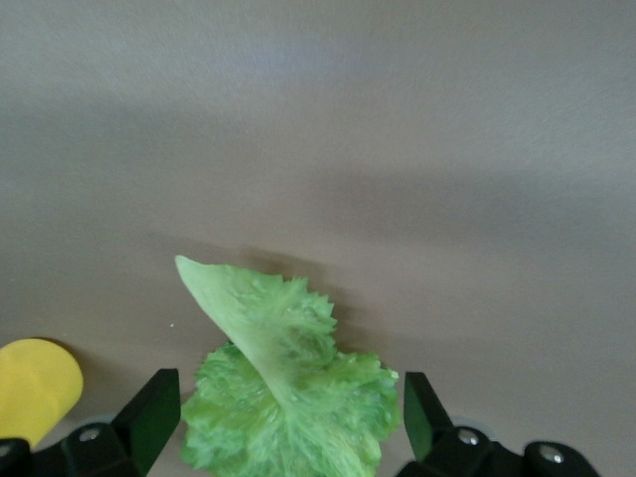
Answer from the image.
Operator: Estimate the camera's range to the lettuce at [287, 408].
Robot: 17.9 centimeters or so.
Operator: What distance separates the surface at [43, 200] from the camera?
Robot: Somewhere near 18.3 centimeters.
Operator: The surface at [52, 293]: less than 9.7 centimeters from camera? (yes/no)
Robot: No
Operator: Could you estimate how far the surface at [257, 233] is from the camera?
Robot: It's 18.1 centimeters away.
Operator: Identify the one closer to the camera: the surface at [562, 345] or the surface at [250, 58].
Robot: Should be the surface at [250, 58].
